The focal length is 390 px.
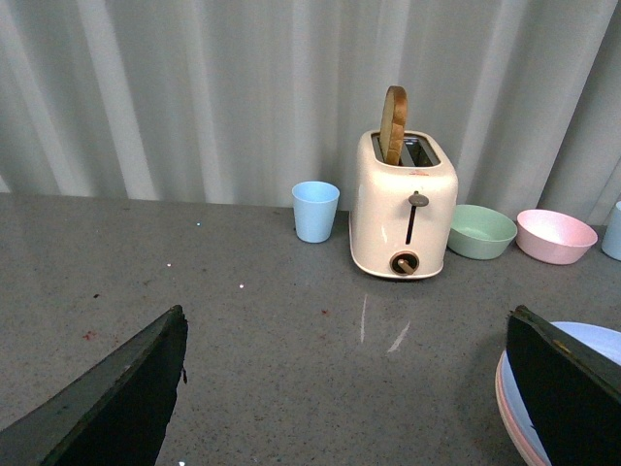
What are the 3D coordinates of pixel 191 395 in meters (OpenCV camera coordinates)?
(-0.122, 0.161, 0.396)

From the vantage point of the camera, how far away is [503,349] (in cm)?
46.4

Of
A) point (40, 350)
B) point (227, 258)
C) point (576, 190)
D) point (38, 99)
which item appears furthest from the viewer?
point (576, 190)

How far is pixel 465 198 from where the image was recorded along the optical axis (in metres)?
0.747

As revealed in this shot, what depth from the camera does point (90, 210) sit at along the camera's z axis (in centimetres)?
72.5

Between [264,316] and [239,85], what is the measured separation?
1.309 feet

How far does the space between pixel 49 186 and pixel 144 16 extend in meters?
0.400

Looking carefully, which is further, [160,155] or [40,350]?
[160,155]

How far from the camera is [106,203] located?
749 mm

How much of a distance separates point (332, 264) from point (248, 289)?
0.137 meters

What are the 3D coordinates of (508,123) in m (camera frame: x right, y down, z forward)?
(0.349, -0.202, 0.676)

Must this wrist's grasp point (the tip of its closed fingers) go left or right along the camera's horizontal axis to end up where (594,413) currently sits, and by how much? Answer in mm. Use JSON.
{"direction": "right", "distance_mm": 45}

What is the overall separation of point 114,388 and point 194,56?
0.639 m

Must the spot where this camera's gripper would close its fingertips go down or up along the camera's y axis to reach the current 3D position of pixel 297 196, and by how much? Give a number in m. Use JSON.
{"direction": "up", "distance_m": 0.088}

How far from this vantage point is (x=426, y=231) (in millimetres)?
511

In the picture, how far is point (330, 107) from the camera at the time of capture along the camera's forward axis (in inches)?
26.72

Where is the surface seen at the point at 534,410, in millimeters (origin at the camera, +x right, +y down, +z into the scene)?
(52, 40, 89)

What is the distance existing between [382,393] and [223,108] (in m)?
0.516

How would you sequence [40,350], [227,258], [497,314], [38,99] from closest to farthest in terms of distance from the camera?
[40,350], [497,314], [227,258], [38,99]

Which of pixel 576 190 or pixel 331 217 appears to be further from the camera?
pixel 576 190

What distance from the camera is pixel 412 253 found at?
0.527 metres

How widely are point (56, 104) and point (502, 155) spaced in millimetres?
797

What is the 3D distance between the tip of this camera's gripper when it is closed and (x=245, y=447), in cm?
30.9

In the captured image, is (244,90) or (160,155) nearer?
(244,90)

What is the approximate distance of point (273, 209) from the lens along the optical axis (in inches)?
29.55

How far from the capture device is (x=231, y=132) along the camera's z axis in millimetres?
693

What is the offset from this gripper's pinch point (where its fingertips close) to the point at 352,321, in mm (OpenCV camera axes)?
(45, 85, 393)
